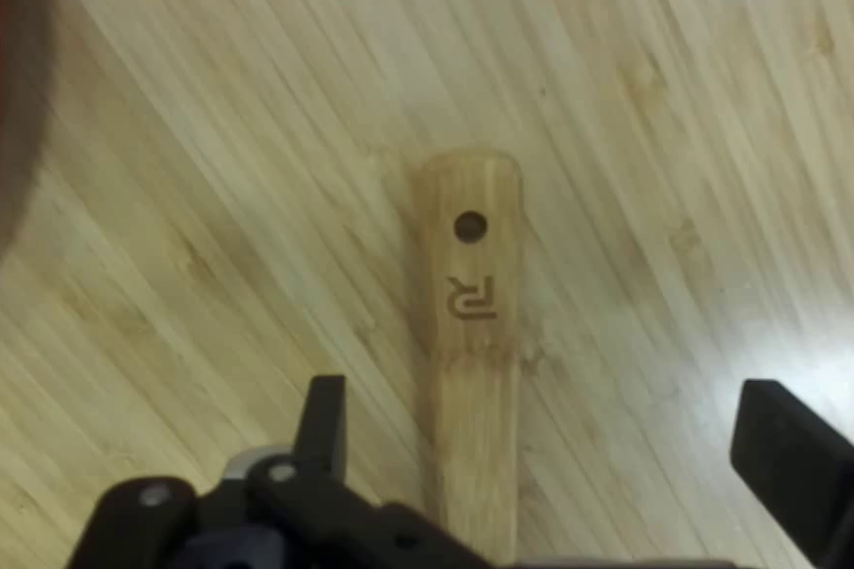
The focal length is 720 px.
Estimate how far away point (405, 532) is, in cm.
9.2
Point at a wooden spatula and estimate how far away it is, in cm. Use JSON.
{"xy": [466, 182], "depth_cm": 16.6}
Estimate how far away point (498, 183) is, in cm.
16.5
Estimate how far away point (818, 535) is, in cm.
13.0
